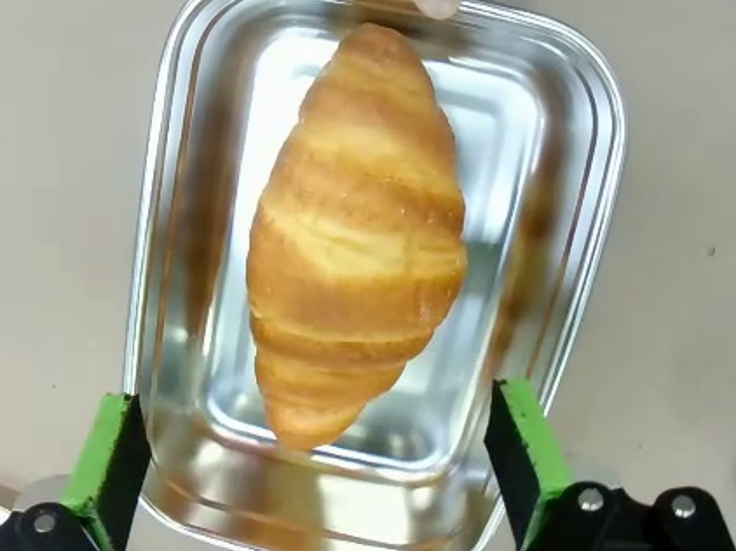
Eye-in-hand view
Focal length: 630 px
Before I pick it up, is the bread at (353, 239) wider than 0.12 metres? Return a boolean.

False

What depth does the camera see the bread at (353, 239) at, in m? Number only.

0.178

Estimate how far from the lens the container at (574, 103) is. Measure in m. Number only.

0.172

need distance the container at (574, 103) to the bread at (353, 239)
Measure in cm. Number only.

7.8

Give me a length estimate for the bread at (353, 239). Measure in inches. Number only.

4.9

